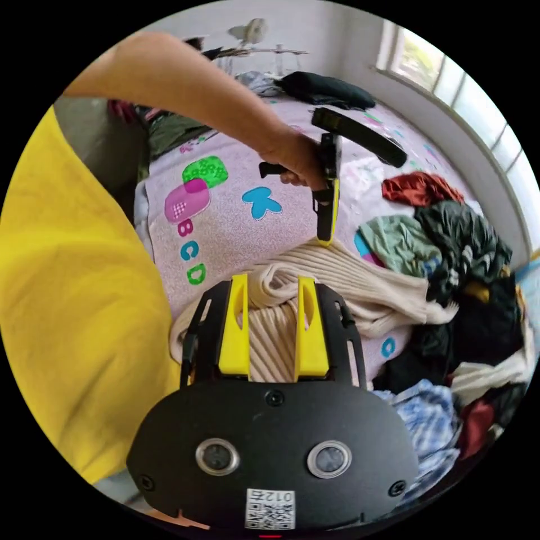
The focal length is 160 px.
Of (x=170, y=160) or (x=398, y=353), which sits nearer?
(x=398, y=353)

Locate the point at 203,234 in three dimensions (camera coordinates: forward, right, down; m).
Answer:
(0.304, -0.139, -0.083)

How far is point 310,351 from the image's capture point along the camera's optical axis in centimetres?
6.6

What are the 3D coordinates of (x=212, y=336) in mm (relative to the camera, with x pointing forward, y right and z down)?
(72, -29, 30)

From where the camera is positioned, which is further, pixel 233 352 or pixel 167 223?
pixel 167 223

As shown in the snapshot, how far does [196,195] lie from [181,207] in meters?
0.046

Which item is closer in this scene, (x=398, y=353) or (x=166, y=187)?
(x=398, y=353)

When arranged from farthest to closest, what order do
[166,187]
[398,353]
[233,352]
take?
[166,187] > [398,353] > [233,352]

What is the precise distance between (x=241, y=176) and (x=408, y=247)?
0.448m

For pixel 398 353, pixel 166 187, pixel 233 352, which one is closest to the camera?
pixel 233 352

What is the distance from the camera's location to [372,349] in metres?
0.259

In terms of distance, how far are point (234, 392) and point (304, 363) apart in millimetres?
31

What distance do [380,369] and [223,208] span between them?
48.1 centimetres

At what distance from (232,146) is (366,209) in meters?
0.426

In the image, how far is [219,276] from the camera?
0.284m

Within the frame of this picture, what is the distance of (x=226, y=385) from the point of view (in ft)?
0.154

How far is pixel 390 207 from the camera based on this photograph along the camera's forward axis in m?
0.344

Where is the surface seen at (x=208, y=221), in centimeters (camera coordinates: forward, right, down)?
(31.2, -13.3, -11.5)

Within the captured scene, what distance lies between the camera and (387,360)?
253 millimetres

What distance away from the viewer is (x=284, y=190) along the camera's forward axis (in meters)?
0.337

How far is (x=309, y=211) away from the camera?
325 millimetres

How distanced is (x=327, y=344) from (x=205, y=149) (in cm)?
58.0

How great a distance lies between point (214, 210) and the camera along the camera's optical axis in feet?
1.043
